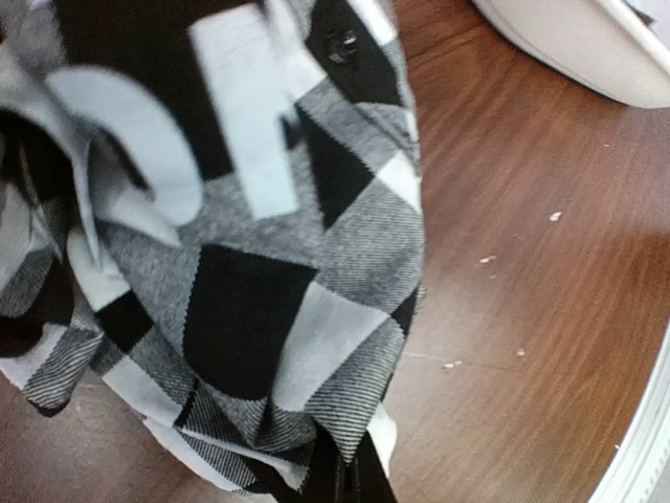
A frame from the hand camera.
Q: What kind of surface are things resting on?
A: A brown wood-grain surface
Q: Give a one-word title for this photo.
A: Laundry
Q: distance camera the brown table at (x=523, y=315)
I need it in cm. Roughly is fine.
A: 15cm.
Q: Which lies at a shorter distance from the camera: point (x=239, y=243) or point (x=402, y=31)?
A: Point (x=239, y=243).
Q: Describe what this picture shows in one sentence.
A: A crumpled black, white and grey checked garment with large white lettering lies on a brown wood-grain surface, with part of a white object at the top right.
